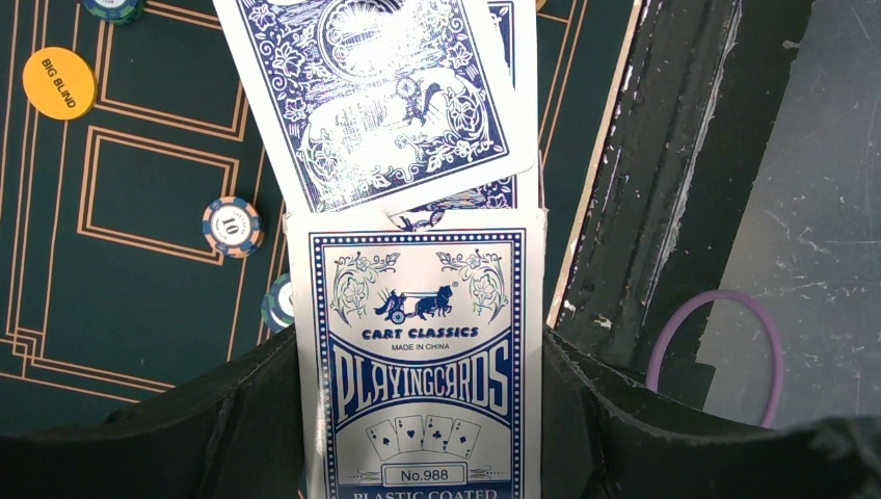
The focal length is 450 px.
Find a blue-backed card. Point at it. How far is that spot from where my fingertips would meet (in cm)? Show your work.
Where the fingertips would meet: at (423, 326), depth: about 14.8 cm
Blue-backed card: at (374, 75), depth: about 10.5 cm
Ahead = object depth - fingertip depth = 10.5 - 14.8 = -4.3 cm
Right of the fingertips: about -0.9 cm
Down from the fingertips: about -6.6 cm
Distance = sqrt(ahead^2 + right^2 + down^2) = sqrt((-4.3)^2 + (-0.9)^2 + (-6.6)^2) = 7.9 cm
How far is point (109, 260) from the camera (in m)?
0.327
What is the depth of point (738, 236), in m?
0.325
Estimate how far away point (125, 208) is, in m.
0.321
